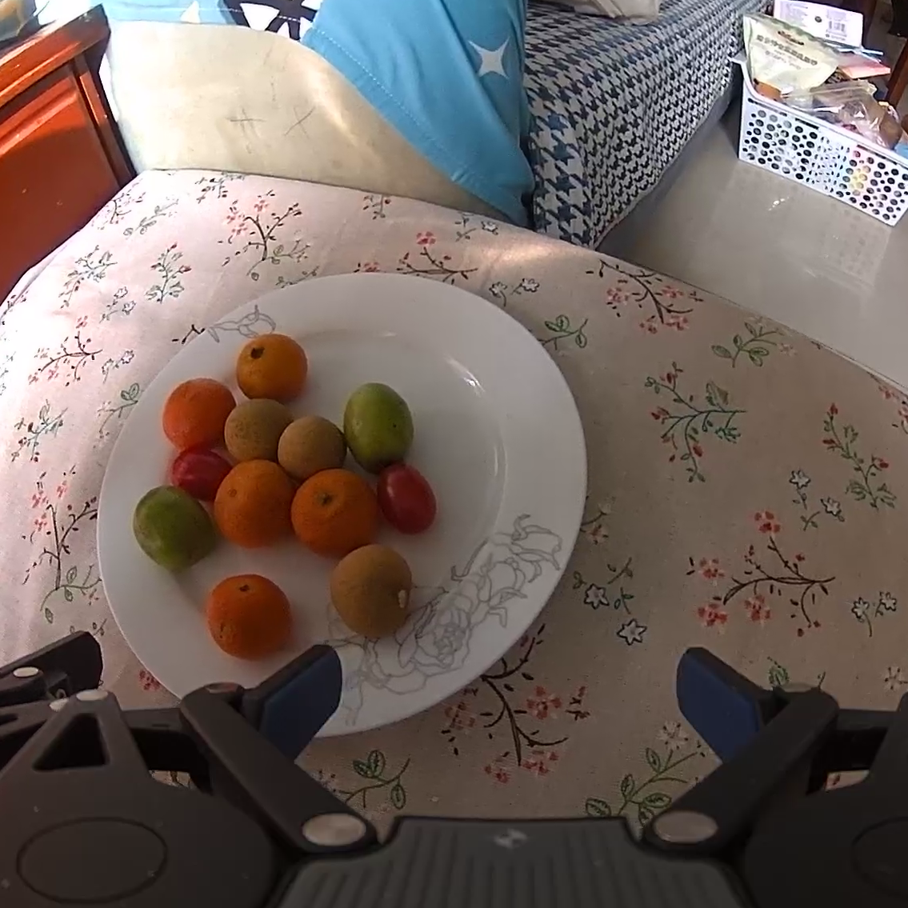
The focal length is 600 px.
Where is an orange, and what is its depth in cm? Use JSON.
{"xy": [337, 509], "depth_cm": 19.3}
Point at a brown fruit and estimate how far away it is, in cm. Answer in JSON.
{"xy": [372, 582], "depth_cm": 18.3}
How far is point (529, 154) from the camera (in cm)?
31.7
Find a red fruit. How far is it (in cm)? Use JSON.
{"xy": [407, 502], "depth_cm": 20.4}
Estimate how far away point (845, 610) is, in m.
0.21
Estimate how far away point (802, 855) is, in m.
0.05
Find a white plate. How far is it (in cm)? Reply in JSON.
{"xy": [497, 448], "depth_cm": 22.8}
